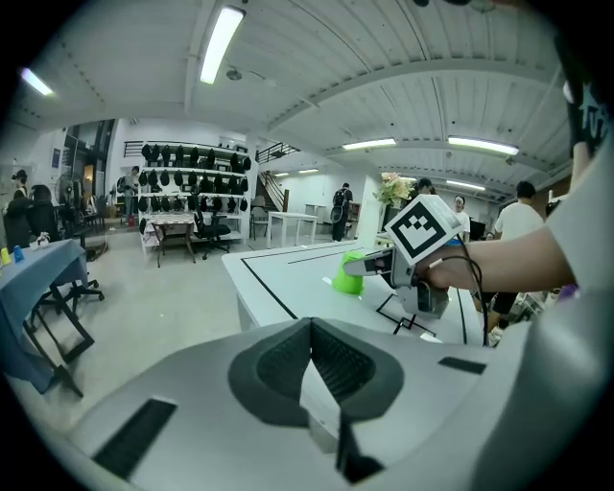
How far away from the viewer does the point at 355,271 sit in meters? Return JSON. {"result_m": 0.25}
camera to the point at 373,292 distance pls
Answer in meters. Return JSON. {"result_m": 0.30}
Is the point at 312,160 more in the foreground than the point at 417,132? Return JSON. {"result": false}
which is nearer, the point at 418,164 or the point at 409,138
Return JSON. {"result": "point at 409,138"}
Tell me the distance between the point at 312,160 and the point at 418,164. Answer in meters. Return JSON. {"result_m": 3.57}
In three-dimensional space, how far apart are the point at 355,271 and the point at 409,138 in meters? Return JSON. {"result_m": 3.92}
